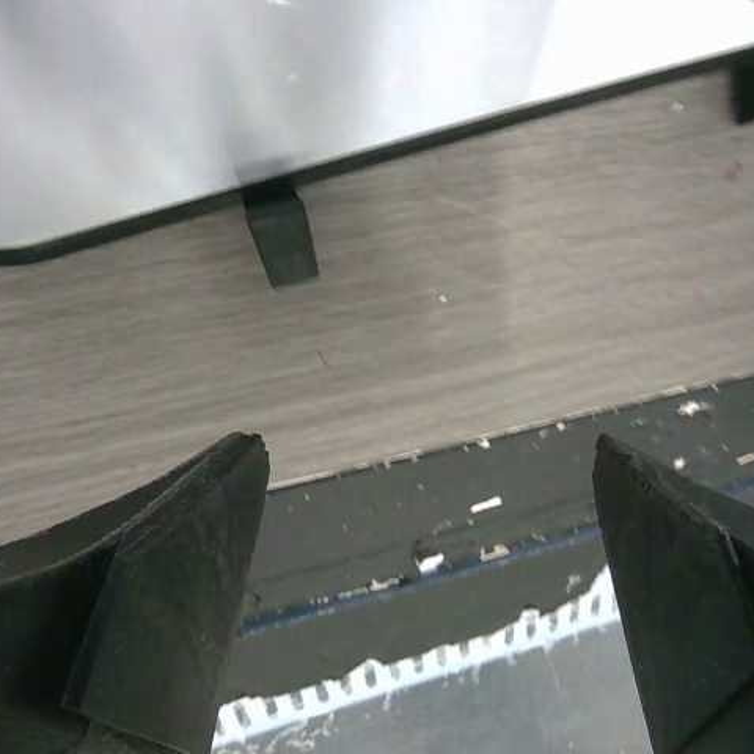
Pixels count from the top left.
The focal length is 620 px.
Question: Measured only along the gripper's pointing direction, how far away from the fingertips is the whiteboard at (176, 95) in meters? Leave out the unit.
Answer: 0.030

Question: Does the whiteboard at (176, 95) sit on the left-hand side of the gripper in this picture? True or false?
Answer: True

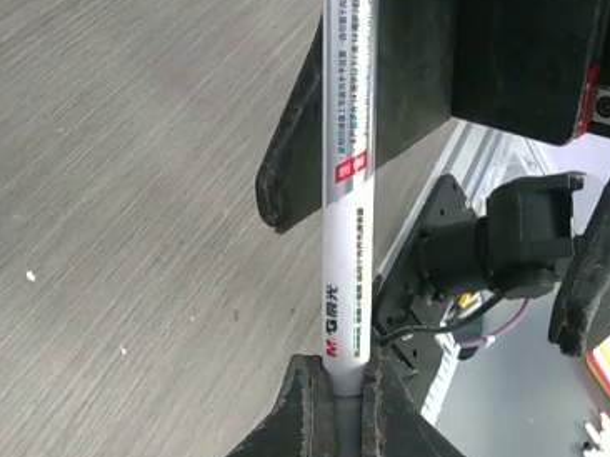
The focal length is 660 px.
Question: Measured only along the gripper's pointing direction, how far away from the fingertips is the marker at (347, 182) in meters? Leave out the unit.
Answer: 0.014

